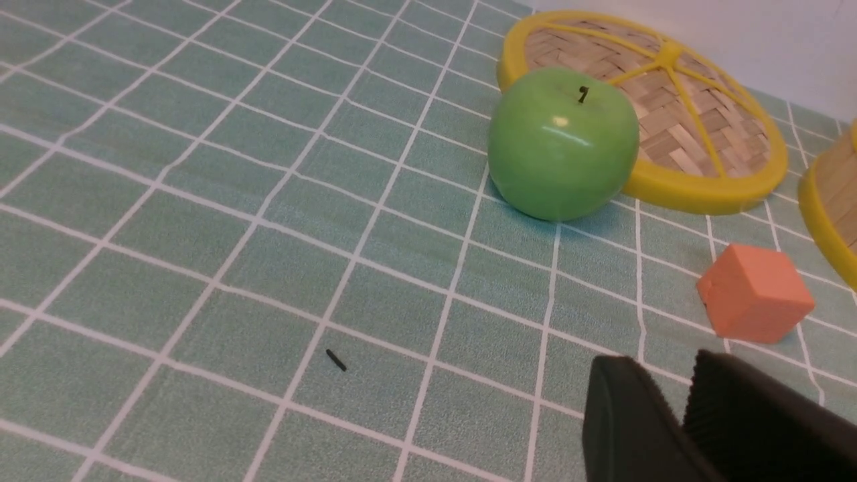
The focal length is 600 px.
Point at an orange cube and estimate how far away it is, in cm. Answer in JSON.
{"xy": [756, 292], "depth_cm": 29.0}
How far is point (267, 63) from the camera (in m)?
0.366
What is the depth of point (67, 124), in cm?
28.8
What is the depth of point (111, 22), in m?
0.351
